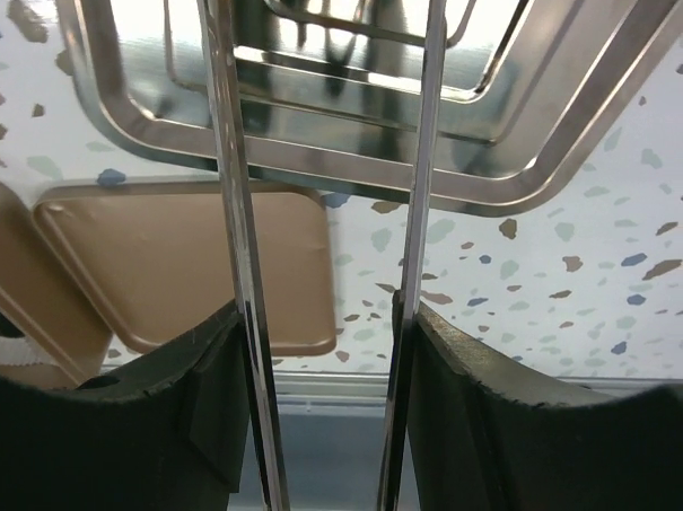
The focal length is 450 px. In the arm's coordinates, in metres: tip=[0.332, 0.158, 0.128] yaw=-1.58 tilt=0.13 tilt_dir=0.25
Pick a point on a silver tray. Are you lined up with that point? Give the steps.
Silver tray: at (553, 47)
Spot straight below the gripper: (335, 128)
Offset right in the picture: about 0.101 m
Offset up in the picture: about 0.043 m
Picture right, in the arm's axes = (cos(yaw), sin(yaw)) = (cos(-1.58), sin(-1.58)) = (-0.009, -1.000)
Picture up, in the arm's axes = (-sin(yaw), cos(yaw)) = (1.000, -0.009)
Move = offset right * picture right + offset up * picture up = 0.101 * (-0.009, -1.000) + 0.043 * (1.000, -0.009) = (0.042, -0.101) m
Goal = tip + move = (0.332, 0.158) + (0.042, -0.101) = (0.374, 0.057) m
Distance to move = sqrt(0.042^2 + (-0.101)^2) = 0.109 m
Lined up (within 0.02 m)? 0.109 >= 0.02, so no
